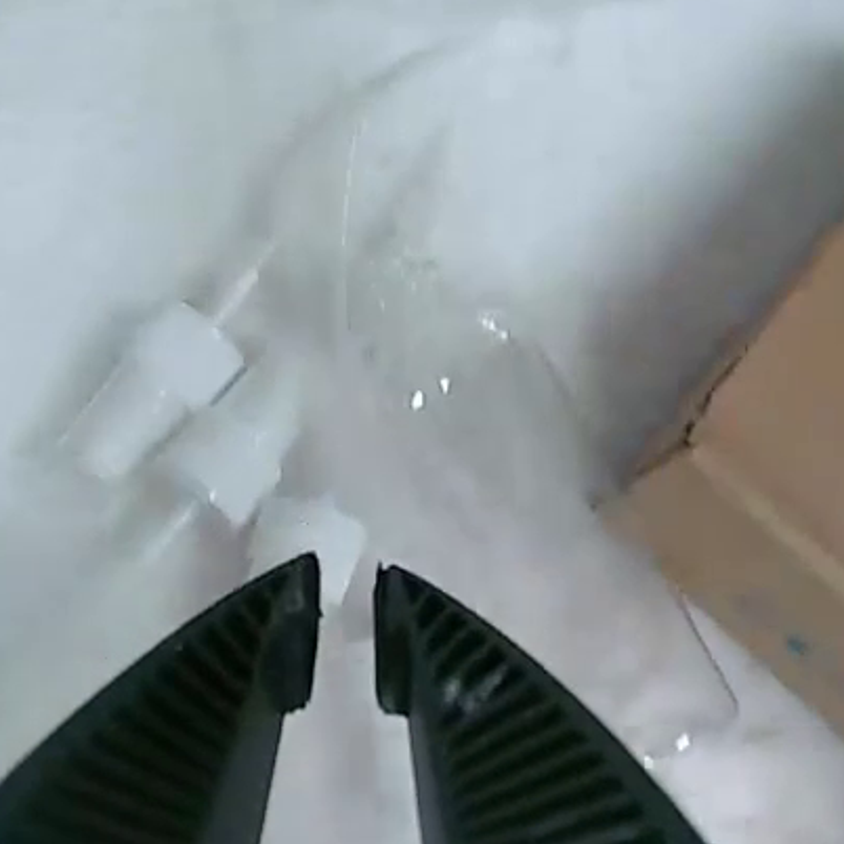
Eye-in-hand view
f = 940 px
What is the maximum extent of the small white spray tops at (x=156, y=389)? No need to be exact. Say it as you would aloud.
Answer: two inches
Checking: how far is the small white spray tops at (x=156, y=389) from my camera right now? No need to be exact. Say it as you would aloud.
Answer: nine inches
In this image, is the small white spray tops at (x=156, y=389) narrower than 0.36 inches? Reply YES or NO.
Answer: NO
